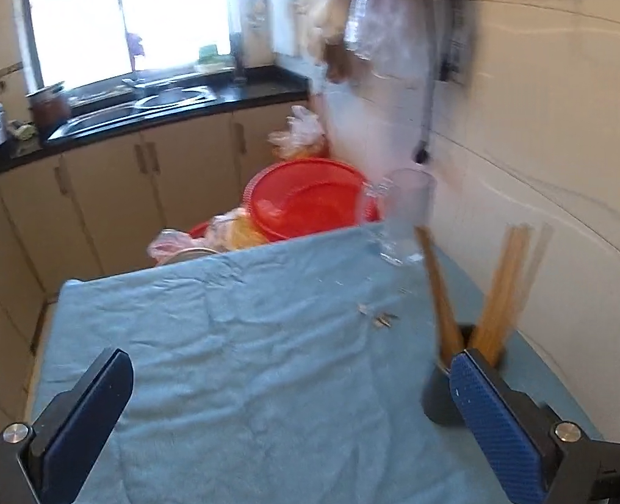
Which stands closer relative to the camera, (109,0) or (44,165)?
(44,165)

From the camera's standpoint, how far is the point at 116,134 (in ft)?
4.260

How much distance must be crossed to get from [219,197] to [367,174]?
72.4cm

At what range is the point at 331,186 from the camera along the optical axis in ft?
3.605

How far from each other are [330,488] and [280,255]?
420 millimetres

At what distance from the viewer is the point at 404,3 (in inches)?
25.14

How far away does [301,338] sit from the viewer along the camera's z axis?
0.512 metres

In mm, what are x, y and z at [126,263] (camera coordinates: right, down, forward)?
(-859, 57, 1617)

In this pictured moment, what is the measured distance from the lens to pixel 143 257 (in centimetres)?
163.3

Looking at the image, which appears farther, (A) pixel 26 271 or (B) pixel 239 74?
(B) pixel 239 74

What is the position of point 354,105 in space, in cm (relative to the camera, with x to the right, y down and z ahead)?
(14.3, -46.3, 112.0)

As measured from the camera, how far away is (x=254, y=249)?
68.5 cm

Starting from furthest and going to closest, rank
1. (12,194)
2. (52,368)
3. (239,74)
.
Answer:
(239,74), (12,194), (52,368)

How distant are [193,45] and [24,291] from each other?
151.3cm

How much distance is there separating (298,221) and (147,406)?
72.3 cm

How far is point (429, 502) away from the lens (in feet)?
1.022

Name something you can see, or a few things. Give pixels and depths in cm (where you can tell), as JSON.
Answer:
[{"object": "clear glass pitcher", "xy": [401, 213]}, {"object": "tabletop", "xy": [102, 322], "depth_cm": 53.0}, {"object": "red plastic basin", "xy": [307, 202], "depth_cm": 110.4}, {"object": "white tiled wall", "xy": [601, 141], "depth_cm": 38.7}, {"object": "blue cloth", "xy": [235, 385], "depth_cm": 44.7}, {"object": "dark utensil cup", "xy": [441, 399], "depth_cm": 37.1}]

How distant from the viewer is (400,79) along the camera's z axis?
28.07 inches
